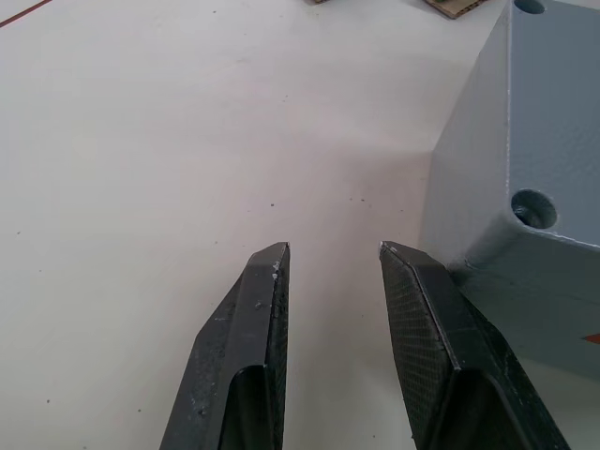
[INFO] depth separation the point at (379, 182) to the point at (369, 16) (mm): 60
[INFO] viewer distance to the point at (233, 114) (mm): 156
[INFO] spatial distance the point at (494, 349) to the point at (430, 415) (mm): 16
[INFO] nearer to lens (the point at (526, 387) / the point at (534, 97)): point at (526, 387)
